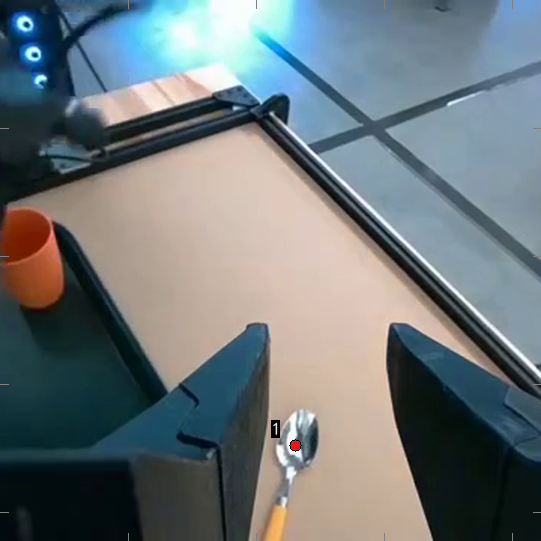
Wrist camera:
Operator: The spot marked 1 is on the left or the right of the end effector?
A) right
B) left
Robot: B
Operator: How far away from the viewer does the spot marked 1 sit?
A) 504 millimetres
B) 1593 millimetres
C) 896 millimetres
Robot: A
